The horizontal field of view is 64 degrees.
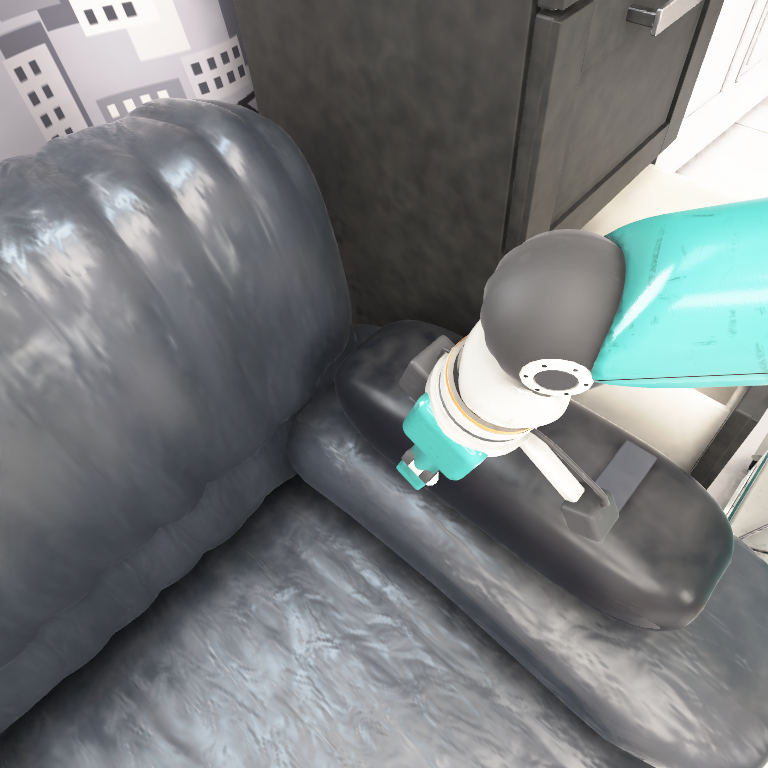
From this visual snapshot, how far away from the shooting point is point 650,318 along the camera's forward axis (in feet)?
0.73

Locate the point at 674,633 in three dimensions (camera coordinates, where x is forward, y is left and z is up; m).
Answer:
(0.556, -0.264, -0.227)

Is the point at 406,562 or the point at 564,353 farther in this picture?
the point at 406,562

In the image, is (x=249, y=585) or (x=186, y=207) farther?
(x=249, y=585)

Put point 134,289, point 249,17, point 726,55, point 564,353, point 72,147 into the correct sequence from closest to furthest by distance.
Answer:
point 564,353
point 134,289
point 72,147
point 249,17
point 726,55

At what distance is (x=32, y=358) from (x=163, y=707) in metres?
0.41

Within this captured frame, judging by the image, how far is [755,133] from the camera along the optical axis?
1904mm

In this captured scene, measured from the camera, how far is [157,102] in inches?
24.20

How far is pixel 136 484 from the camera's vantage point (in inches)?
22.49

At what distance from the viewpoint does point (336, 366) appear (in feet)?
2.50

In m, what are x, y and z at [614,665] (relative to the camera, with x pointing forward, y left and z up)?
(0.549, -0.207, -0.252)

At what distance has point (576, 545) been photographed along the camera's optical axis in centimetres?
50.7

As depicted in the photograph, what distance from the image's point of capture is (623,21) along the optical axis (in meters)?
0.54

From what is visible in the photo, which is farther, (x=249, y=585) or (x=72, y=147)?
(x=249, y=585)

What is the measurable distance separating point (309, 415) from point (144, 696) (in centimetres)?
35.2

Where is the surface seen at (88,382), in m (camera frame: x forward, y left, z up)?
(0.500, 0.241, 0.001)

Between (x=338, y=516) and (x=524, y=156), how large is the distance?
47.4 cm

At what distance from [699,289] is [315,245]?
467 mm

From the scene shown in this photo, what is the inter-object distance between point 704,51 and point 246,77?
59.2 cm

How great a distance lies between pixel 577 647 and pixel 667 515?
15.3 centimetres

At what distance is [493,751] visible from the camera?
61.2 centimetres

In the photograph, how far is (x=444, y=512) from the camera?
2.096 ft

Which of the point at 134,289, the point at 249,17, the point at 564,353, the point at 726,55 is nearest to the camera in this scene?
the point at 564,353
